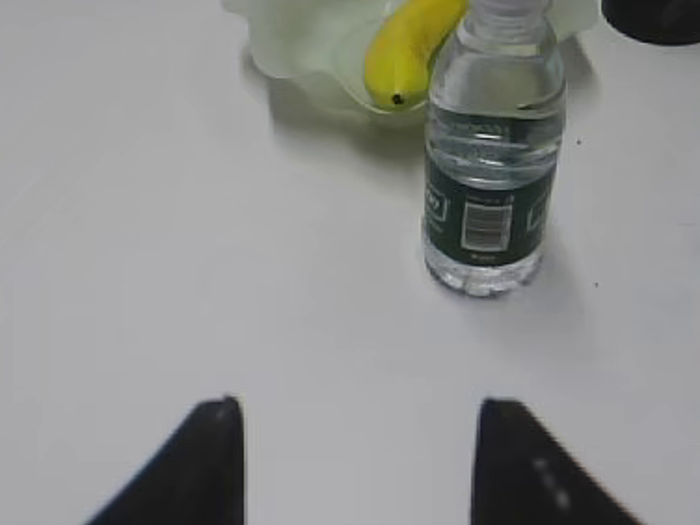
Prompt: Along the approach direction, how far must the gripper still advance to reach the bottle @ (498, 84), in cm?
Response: ~24.3 cm

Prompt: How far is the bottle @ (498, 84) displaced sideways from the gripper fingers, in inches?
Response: 2.3 in to the right

